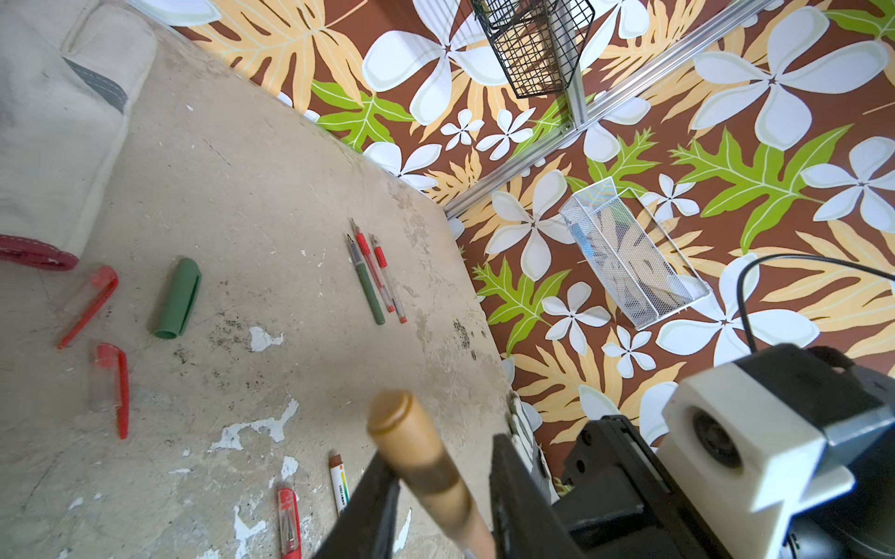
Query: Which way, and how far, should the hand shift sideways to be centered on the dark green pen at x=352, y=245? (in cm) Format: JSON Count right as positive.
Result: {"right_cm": -12.4}
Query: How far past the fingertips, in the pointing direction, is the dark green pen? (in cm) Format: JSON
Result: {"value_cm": 33.1}
